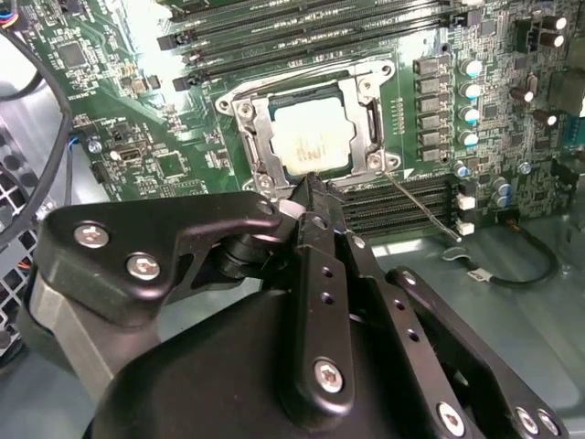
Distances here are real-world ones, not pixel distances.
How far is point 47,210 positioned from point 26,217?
0.297 ft

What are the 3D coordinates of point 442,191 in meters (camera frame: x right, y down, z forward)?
(0.099, -0.017, 0.236)

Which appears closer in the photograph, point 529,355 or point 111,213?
point 111,213

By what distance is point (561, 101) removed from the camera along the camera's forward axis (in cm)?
19.7

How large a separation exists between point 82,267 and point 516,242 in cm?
25.2

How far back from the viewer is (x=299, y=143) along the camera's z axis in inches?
8.44

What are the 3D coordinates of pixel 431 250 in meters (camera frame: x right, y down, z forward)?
(0.098, 0.023, 0.253)

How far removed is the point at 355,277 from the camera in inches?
4.19

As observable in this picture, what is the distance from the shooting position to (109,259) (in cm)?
6.6

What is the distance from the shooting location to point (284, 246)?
115mm

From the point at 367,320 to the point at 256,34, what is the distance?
16.1cm

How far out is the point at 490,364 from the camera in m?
0.090

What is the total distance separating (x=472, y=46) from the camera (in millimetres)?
193

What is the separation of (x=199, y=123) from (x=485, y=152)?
17.7 centimetres

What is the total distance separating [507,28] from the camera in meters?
0.188

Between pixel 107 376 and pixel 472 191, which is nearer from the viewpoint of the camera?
pixel 107 376

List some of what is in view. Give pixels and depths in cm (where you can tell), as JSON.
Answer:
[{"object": "thin wire locking lever", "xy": [421, 208]}, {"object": "cpu cover", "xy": [258, 138], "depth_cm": 21.5}]

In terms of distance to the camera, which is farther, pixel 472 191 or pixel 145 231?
pixel 472 191
